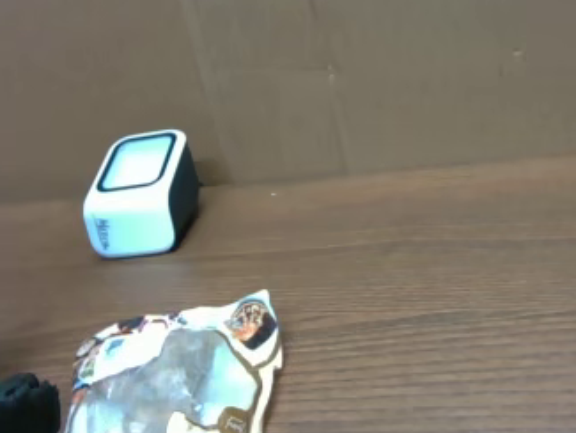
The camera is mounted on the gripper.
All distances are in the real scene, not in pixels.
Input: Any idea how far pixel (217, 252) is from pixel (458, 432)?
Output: Around 30.5 centimeters.
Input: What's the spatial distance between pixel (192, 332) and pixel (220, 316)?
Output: It's about 2.8 centimeters.
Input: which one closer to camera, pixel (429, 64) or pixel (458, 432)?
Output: Pixel (458, 432) is closer.
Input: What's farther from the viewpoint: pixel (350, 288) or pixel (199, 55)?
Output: Pixel (199, 55) sits farther back.
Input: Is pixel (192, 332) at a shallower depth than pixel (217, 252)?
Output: yep
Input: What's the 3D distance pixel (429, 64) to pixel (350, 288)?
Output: My estimate is 25.6 centimeters.
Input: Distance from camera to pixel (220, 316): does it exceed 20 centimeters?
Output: yep
